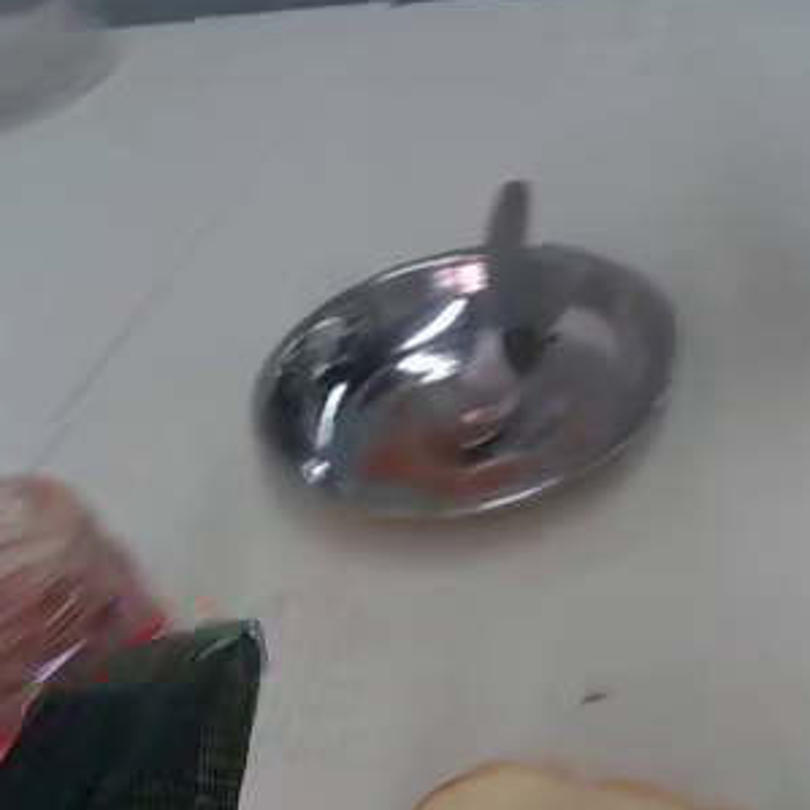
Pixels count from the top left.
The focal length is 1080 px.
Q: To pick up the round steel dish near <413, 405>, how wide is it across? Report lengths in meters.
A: 0.141 meters
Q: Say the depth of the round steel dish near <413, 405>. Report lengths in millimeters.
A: 379 millimeters
